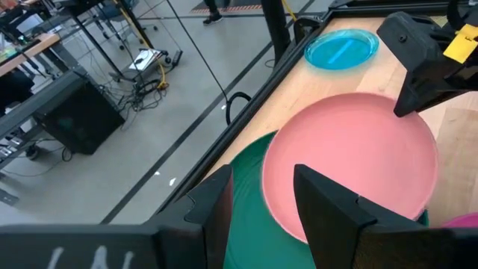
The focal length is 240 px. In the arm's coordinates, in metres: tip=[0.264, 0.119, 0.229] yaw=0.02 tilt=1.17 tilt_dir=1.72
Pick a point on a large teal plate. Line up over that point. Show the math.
Large teal plate: at (263, 247)
Going straight down, the gripper lands: below the picture
Gap right in the picture: about -0.048 m
Gap up in the picture: about 0.058 m
Picture right, in the arm's axes = (cos(yaw), sin(yaw)) = (cos(0.02), sin(0.02)) = (1.000, 0.020)
Picture up, in the arm's axes = (-sin(yaw), cos(yaw)) = (-0.020, 1.000)
Move = gap right * picture right + gap up * picture up = -0.048 * (1.000, 0.020) + 0.058 * (-0.020, 1.000) = (-0.049, 0.057) m
Goal = tip + move = (0.264, 0.119) + (-0.049, 0.057) = (0.215, 0.176) m
Length of the move = sqrt((-0.049)^2 + 0.057^2) = 0.075 m
Lined up to begin with (within 0.02 m)? 0.075 >= 0.02, so no
